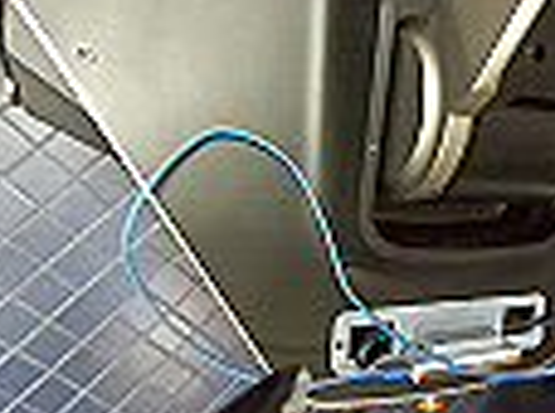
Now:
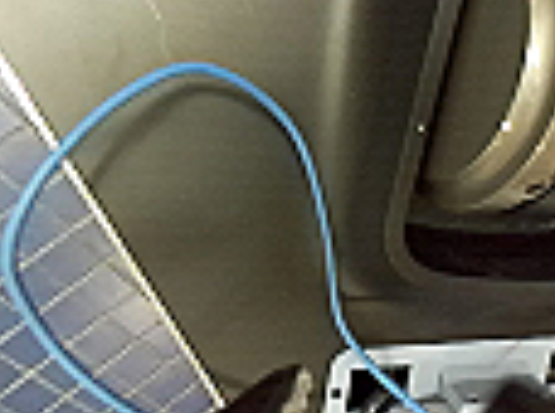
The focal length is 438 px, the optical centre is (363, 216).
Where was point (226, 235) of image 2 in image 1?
[252, 235]
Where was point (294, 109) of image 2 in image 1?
[289, 146]
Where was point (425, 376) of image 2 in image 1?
[405, 329]
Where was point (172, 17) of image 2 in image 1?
[208, 97]
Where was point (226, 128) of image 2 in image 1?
[246, 163]
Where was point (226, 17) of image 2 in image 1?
[240, 93]
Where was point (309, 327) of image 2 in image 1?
[314, 297]
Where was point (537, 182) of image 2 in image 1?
[446, 175]
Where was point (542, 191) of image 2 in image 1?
[452, 181]
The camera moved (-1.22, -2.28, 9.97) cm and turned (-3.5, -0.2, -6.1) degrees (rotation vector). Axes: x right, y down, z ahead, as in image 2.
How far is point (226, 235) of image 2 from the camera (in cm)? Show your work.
Same point in image 1: (252, 235)
Lens distortion: small
Corrected for the turn = (252, 235) rotated by (3.5, 0.2, 6.1) degrees = (254, 196)
Parallax in y = 196 - 235 = -39 px
Pixels from centre = 196 - 216 = -20 px
Depth = (focal length * move down - pixels from centre * move ahead) / parallax = (438 * (-2.28) - (-20) * 9.97) / (-39) = (-998.64 - (-199.4)) / (-39) = -799.24 / (-39) = 20.5 cm
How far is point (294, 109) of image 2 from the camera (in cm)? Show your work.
Same point in image 1: (289, 146)
Lens distortion: small
Corrected for the turn = (289, 146) rotated by (3.5, 0.2, 6.1) degrees = (299, 111)
Parallax in x = 299 - 294 = 5 px, too small to triangulate
Depth by eye: about 20.5 cm
